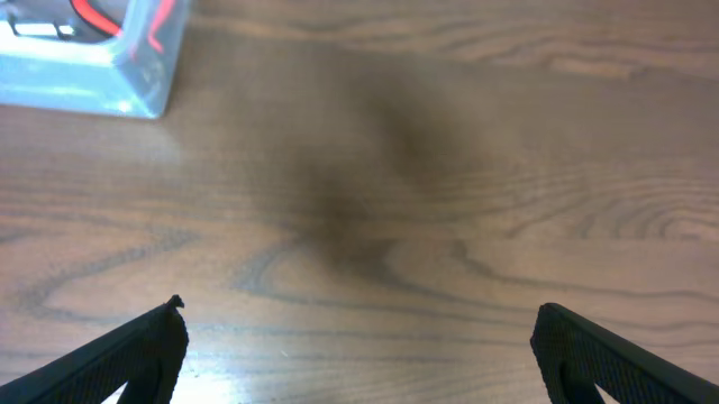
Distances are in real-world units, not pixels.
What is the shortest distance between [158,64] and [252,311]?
196mm

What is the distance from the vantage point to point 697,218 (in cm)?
36.4

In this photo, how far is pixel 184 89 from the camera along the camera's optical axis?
303 millimetres

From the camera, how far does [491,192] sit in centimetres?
33.0

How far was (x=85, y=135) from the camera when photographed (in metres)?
0.279

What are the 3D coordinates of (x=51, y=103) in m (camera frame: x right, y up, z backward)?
(-0.232, 0.073, -0.274)

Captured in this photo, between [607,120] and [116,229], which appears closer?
[116,229]

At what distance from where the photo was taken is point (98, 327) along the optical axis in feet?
0.811

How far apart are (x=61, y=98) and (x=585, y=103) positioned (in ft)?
1.536

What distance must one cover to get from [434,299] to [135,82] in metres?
0.268

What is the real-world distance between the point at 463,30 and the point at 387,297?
28.0 cm

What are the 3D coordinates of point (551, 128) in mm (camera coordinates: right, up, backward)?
(194, 72, -361)

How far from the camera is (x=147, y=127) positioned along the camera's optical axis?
29.0 centimetres

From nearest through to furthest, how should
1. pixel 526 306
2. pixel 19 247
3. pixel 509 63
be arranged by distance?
pixel 19 247, pixel 526 306, pixel 509 63

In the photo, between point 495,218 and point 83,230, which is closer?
point 83,230

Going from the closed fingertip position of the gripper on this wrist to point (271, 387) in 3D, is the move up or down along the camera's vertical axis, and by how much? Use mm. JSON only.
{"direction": "down", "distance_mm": 98}

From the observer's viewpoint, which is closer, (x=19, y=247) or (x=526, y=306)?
(x=19, y=247)

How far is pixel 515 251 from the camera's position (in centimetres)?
31.9

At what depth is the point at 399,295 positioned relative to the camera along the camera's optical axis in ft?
0.953

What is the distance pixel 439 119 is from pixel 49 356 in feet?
1.140

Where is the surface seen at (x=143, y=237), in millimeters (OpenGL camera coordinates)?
(-157, -27, -267)

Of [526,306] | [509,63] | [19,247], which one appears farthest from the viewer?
[509,63]

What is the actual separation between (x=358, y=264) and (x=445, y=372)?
0.349ft

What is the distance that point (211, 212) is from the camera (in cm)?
28.1

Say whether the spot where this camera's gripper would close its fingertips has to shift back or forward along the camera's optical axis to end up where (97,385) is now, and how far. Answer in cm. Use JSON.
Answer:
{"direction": "back", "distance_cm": 3.1}

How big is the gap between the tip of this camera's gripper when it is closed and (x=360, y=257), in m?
0.198

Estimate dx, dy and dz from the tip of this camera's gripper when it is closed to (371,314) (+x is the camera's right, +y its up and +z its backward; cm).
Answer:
(1.2, -5.4, -18.8)
